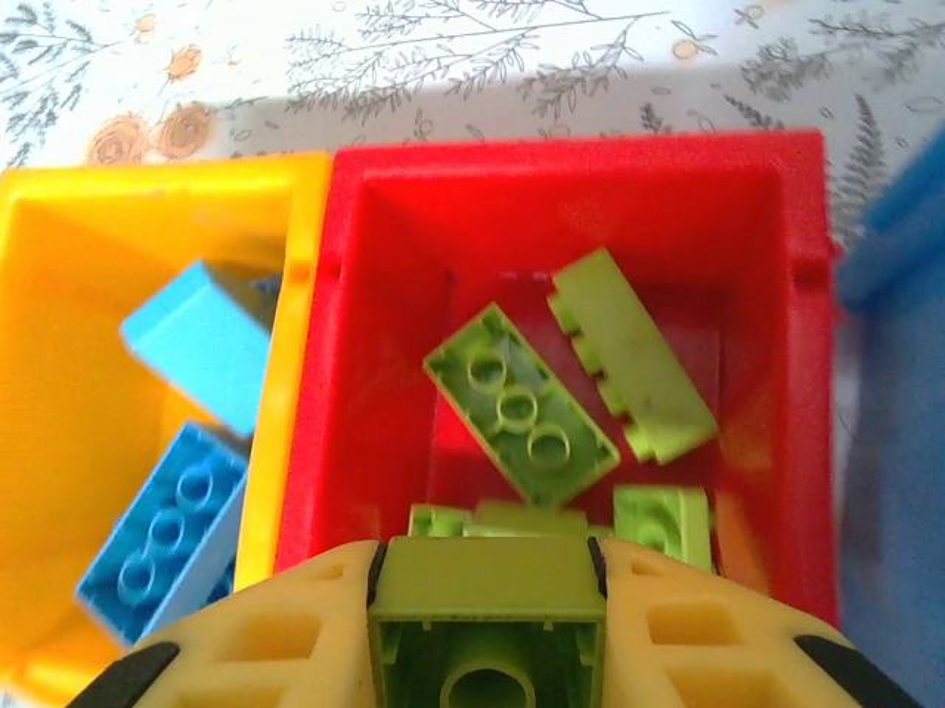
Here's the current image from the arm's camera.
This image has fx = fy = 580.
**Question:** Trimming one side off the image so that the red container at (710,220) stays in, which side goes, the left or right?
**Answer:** left

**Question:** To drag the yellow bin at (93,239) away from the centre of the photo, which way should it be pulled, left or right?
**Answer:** left

